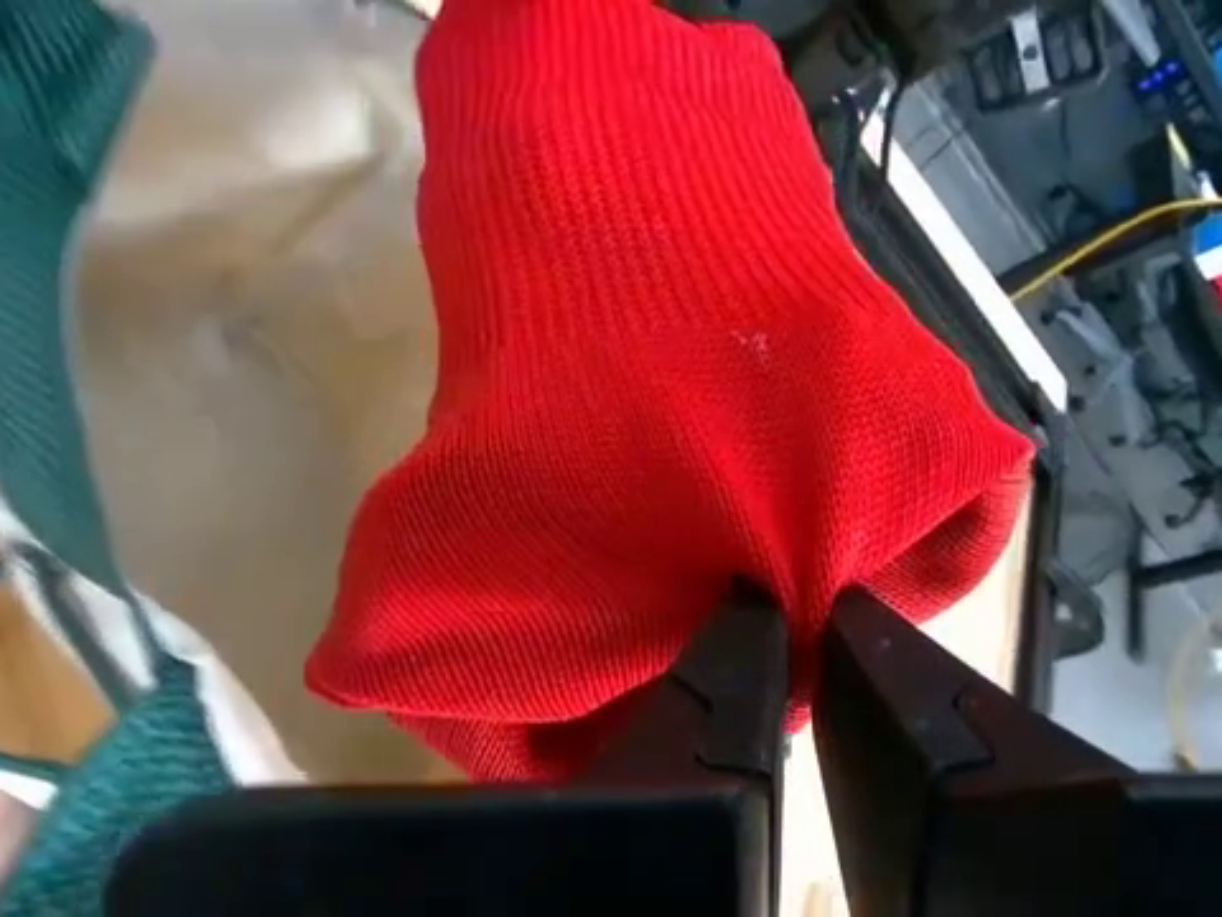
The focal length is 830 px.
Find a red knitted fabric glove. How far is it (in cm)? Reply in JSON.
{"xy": [706, 419], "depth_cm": 11.0}
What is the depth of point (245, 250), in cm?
26.8
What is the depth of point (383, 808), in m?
0.034
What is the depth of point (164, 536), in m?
0.235
